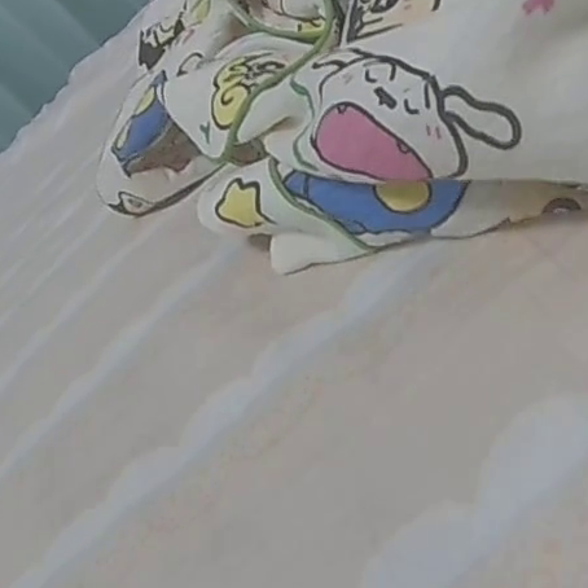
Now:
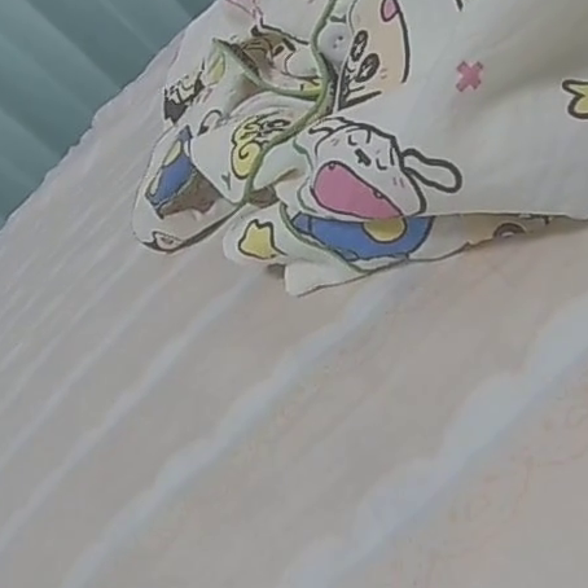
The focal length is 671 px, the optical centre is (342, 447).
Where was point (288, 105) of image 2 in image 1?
[282, 47]
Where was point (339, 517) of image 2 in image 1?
[338, 572]
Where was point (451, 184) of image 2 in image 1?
[506, 137]
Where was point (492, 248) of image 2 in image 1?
[541, 227]
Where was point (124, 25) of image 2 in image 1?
out of view
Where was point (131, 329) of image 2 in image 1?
[91, 304]
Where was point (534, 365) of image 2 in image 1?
out of view
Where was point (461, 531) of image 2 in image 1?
out of view
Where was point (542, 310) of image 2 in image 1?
out of view
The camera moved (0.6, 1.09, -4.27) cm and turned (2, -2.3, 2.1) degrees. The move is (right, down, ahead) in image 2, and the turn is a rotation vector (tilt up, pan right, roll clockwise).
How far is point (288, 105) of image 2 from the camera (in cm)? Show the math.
In image 1: (282, 47)
Lens distortion: too large to triangulate
Estimated depth ~ 27.5 cm
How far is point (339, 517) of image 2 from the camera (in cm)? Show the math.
In image 1: (338, 572)
Lens distortion: small
Corrected for the turn = (338, 572) rotated by (-2, 2.3, -2.1) degrees = (370, 596)
Disparity in y = 596 - 517 = 79 px
Pixels from centre = 596 - 447 = 149 px
Depth = (focal length * move down - pixels from centre * move ahead) / disparity = (671 * 1.09 - 149 * (-4.27)) / 79 = (731.39 - (-636.23)) / 79 = 1367.62 / 79 = 17.3 cm
